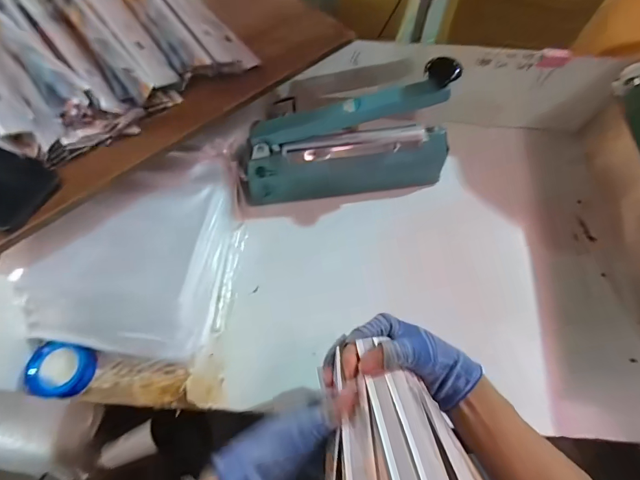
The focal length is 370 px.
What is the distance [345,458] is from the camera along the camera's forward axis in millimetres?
313

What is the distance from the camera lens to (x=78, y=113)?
40.1cm

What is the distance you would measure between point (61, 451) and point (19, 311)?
0.846ft

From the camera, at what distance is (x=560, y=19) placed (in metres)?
1.083

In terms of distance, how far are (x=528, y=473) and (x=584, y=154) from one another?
58.1cm

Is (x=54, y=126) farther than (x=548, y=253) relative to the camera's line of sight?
No

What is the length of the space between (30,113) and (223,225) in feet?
0.802

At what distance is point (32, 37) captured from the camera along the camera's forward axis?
0.445 meters

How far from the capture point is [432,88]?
48.2 centimetres

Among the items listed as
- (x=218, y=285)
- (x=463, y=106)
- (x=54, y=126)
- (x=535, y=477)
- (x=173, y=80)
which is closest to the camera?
(x=535, y=477)

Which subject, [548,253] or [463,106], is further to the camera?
[463,106]

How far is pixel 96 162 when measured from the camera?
42.3 cm

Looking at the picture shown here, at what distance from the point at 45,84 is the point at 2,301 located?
0.811 feet

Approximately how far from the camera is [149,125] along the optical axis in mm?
463

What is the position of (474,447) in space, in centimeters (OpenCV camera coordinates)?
(14.2, 19.1, 34.0)

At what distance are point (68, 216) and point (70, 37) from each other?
248 millimetres

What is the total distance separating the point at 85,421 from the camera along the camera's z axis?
58.5 centimetres

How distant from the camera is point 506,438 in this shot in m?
0.329

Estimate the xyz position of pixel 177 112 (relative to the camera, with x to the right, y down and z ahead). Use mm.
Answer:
(-184, -164, 478)

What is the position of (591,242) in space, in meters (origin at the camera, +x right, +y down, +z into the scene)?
(0.421, 0.005, 0.574)

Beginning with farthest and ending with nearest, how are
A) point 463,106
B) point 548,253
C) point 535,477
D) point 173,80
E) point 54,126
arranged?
1. point 463,106
2. point 548,253
3. point 173,80
4. point 54,126
5. point 535,477

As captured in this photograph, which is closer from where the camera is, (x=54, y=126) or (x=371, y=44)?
(x=54, y=126)

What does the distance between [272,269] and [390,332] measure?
0.729ft
